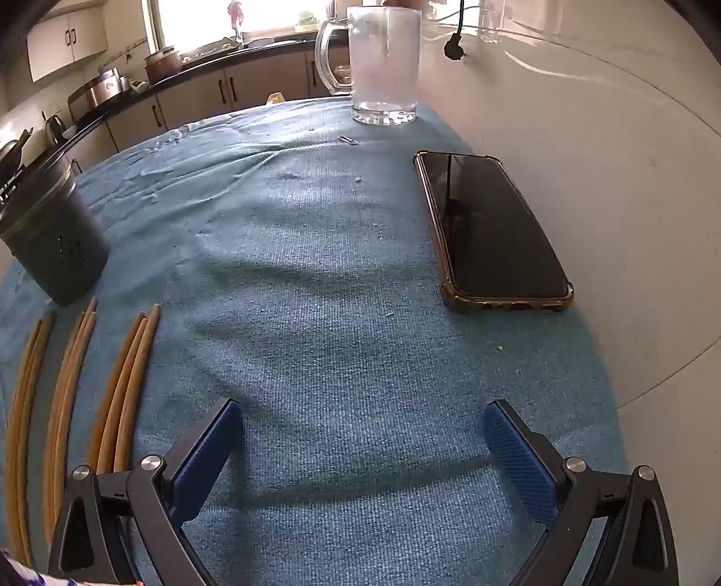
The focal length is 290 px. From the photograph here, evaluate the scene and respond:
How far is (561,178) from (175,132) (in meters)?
0.552

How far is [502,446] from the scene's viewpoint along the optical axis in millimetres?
84

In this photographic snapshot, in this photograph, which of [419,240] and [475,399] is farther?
[419,240]

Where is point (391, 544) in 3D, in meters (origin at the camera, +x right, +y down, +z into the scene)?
(0.011, 0.088, 0.074)

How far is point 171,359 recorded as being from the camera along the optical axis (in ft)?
0.402

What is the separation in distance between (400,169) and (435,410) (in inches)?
7.41

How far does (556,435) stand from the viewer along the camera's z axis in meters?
0.095

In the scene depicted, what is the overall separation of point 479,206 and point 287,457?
0.594ft

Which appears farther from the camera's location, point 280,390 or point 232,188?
point 232,188

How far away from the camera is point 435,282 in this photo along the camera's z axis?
0.494 feet

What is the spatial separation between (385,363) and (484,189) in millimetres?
150

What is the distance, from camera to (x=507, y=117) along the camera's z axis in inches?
13.13

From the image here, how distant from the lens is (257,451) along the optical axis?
0.098 metres

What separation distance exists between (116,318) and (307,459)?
5.89 inches

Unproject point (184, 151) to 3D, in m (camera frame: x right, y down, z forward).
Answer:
(-0.220, -0.185, 0.290)

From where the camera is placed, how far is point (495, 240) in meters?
0.158

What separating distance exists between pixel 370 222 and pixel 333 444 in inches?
5.14

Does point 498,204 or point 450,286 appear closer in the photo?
point 450,286

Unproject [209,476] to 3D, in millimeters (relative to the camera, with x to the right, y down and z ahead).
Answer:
(-50, 58, 71)

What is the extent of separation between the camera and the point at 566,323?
0.429 feet

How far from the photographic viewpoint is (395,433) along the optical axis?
0.103m

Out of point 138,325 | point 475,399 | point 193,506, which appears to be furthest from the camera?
point 138,325

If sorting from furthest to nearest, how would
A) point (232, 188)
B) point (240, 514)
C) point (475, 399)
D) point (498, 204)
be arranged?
point (232, 188) > point (498, 204) > point (475, 399) > point (240, 514)
